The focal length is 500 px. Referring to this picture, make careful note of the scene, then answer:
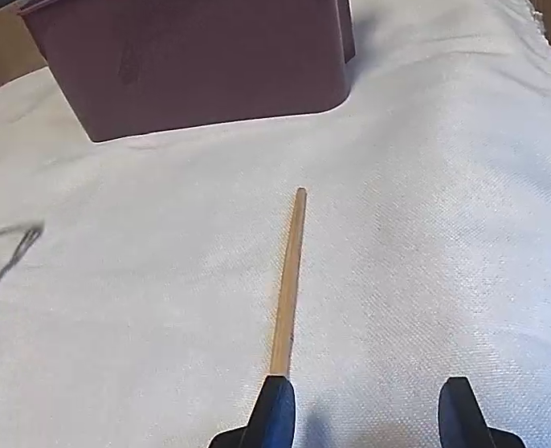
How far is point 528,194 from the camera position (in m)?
0.176

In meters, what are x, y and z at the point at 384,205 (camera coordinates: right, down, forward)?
(0.044, -0.007, 0.196)

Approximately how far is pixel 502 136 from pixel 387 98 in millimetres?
71

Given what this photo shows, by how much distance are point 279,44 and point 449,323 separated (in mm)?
163

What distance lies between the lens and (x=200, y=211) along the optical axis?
0.767 ft

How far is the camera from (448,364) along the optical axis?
0.140 metres

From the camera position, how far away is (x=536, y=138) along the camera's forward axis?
0.199m

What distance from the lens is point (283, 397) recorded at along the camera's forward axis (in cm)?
11.0

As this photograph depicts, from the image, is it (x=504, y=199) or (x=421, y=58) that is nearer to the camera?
(x=504, y=199)

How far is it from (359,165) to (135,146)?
0.485 ft

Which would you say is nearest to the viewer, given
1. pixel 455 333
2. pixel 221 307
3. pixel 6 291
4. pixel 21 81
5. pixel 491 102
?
pixel 455 333

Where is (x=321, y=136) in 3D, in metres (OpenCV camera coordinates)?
(0.023, -0.045, 0.250)

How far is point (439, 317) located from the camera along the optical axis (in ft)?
0.498

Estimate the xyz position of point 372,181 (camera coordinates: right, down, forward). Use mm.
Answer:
(41, -19, 209)

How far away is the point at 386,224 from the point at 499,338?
2.61 inches

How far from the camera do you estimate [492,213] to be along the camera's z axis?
0.173 meters

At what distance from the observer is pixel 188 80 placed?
268 millimetres

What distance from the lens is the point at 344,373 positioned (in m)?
0.154

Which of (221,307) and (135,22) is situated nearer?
(221,307)

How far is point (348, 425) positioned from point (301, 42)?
18.2 centimetres

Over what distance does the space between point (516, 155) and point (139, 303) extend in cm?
17.3

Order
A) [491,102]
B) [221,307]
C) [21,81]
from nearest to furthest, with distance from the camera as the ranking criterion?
[221,307]
[491,102]
[21,81]

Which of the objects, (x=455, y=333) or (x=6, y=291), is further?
(x=6, y=291)
